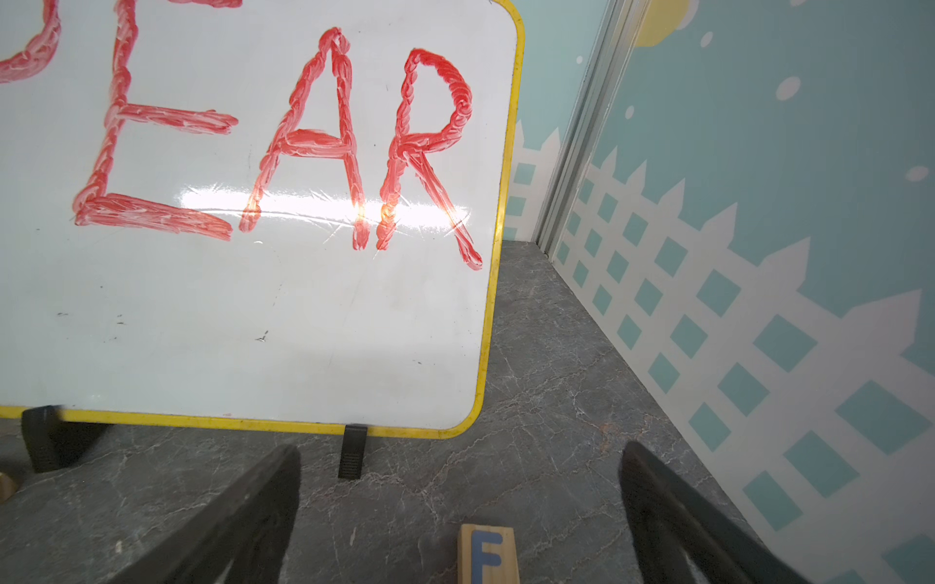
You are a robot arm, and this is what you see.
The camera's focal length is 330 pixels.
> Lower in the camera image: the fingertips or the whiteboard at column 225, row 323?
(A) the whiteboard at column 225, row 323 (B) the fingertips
(B)
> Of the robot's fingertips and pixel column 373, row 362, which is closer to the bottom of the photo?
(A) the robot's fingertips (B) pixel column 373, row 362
(A)
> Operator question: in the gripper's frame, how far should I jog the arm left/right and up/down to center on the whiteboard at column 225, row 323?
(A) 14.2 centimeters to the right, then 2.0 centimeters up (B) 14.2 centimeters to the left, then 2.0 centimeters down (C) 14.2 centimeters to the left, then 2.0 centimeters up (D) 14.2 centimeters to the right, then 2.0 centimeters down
(B)
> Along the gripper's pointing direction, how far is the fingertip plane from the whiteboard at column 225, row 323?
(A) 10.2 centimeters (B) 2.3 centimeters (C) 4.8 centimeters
(A)
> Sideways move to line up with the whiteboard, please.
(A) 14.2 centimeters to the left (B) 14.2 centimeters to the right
(A)
